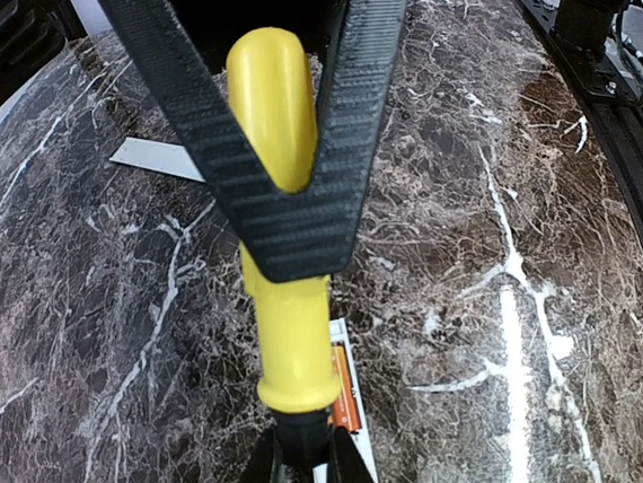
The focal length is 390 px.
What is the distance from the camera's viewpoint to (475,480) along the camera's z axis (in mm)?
161

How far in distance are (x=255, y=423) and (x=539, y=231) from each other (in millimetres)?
212

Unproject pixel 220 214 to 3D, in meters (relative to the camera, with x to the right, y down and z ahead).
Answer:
(-0.070, -0.018, 0.263)

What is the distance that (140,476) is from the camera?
173mm

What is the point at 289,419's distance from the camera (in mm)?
77

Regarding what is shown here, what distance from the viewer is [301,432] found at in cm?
7.8

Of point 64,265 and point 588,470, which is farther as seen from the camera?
point 64,265

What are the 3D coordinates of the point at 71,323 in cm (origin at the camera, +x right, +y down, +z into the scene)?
(-17.4, 5.8, 22.7)

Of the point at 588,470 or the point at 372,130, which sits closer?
the point at 372,130

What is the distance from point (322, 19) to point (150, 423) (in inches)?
8.44

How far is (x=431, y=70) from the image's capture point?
0.33 m

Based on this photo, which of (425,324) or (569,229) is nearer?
(425,324)

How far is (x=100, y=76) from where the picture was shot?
1.322 feet

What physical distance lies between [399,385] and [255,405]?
0.254 feet

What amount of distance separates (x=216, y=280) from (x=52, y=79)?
0.46 meters

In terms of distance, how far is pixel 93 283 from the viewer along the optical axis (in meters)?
0.24

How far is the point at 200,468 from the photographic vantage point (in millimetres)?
176
